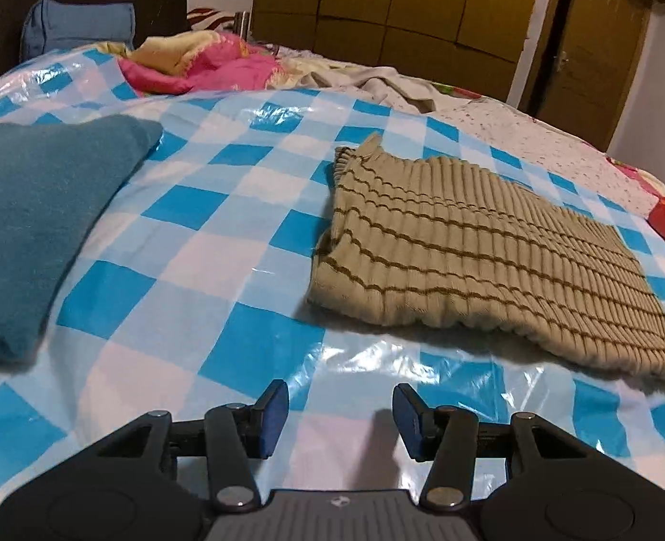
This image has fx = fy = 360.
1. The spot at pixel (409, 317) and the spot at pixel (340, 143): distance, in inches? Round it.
roughly 11in
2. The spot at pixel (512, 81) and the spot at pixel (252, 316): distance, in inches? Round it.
roughly 89in
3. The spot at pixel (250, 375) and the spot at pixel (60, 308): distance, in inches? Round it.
roughly 5in
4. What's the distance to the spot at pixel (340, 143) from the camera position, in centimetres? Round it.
roughly 41cm
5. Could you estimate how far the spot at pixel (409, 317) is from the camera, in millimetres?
roughly 196mm
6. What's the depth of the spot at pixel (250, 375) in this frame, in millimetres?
roughly 164mm
